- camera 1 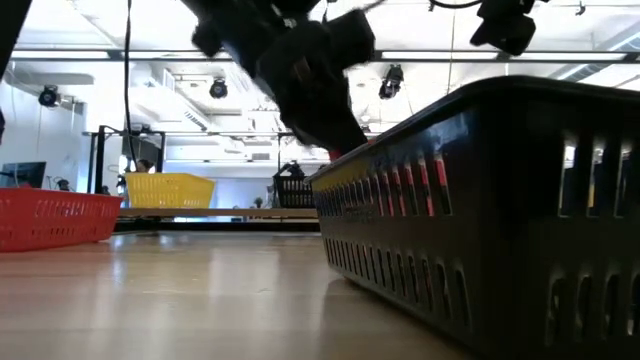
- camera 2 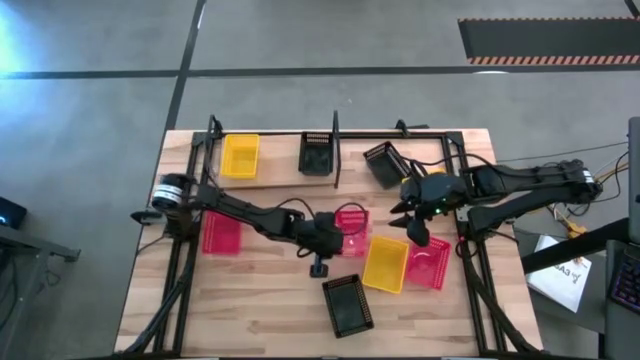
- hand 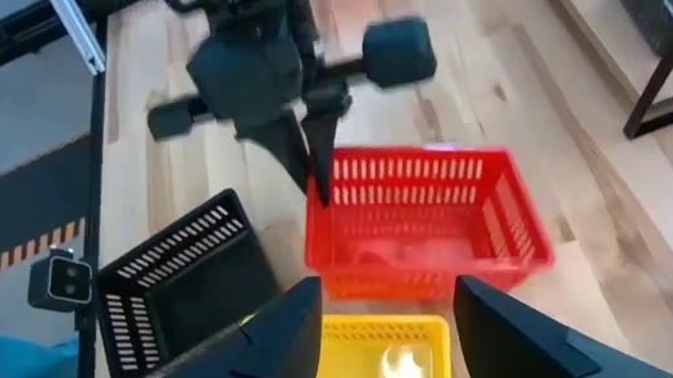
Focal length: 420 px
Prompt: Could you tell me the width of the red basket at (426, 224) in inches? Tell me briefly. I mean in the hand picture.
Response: Maybe 6.0 inches.

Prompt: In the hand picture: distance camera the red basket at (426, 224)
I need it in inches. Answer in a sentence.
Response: I'd say 13.9 inches.

